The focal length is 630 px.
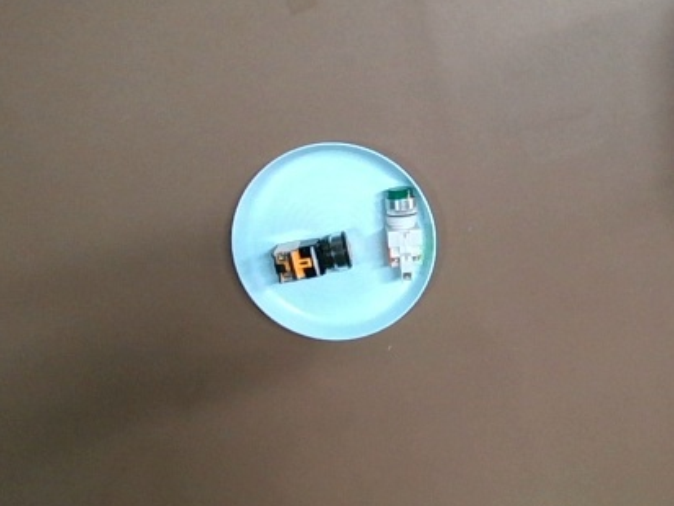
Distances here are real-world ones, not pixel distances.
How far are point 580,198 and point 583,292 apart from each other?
94mm

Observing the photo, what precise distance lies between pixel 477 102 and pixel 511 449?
1.168 feet

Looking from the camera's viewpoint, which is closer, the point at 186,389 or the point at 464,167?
the point at 464,167

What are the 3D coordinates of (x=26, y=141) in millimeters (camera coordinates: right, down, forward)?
(-271, -97, 585)

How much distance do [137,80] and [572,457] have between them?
22.08 inches

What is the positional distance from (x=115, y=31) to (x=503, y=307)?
42.3 cm

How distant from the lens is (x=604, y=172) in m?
0.563

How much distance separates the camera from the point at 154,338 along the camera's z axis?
0.630 m

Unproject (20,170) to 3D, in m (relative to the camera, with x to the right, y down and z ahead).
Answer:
(-0.281, -0.072, 0.592)

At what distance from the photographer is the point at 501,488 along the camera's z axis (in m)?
0.656

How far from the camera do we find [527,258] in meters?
0.588

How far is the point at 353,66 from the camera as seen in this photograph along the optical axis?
0.552 meters

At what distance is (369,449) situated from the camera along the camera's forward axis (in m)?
0.651

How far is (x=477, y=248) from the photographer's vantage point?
1.931ft

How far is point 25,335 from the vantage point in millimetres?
635

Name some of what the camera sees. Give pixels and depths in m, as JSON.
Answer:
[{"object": "light blue plate", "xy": [340, 315], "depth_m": 0.610}, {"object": "orange switch", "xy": [305, 261], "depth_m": 0.575}]

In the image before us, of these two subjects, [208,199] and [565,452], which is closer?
[208,199]
